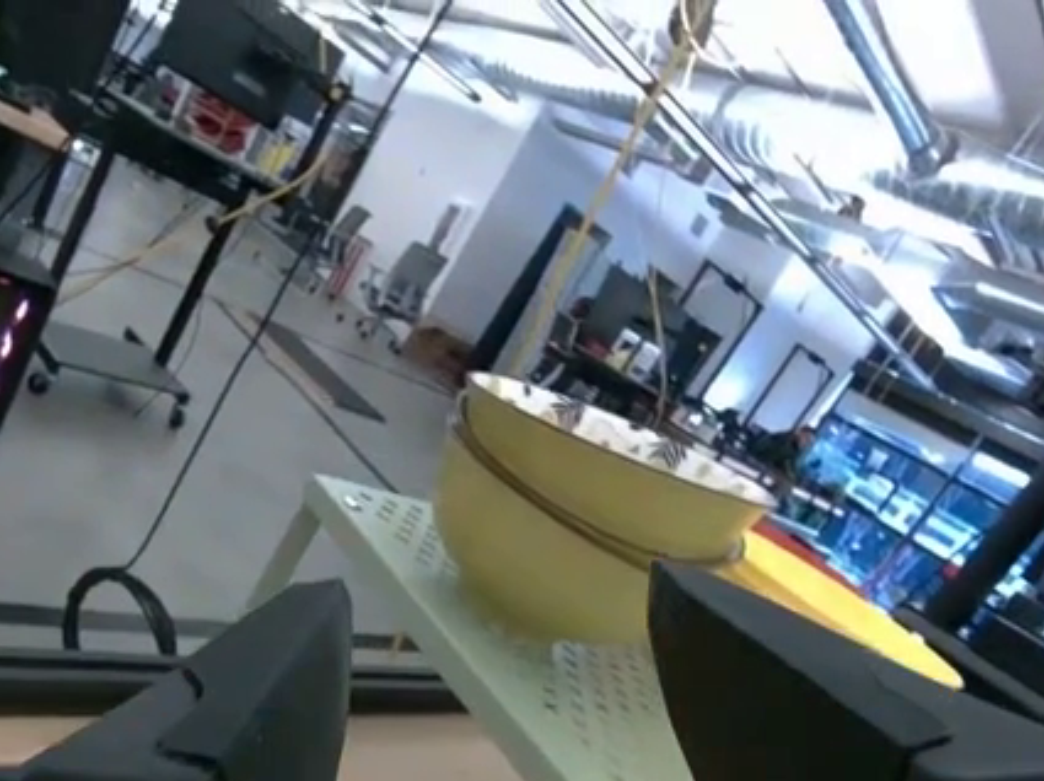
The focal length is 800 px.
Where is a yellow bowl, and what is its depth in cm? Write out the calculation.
Pixel: (644, 487)
Opposite edges: (467, 422), (750, 527)
Size in pixels = √((750 − 467)² + (527 − 422)²) = 302 px
Real size ≈ 10.0 cm
Distance from the camera = focal length × real size ÷ size in pixels = 800 × 10.0 ÷ 302 = 26.5 cm
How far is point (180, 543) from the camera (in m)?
2.208
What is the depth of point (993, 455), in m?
3.891
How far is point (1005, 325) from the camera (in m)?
4.019
